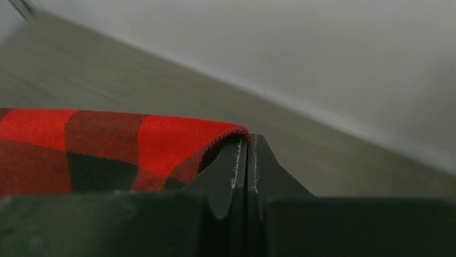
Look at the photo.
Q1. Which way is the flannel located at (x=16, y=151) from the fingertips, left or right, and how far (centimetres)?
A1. 12.2 centimetres to the left

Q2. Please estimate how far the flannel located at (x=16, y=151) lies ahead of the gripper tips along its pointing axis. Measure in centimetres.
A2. about 1.6 centimetres

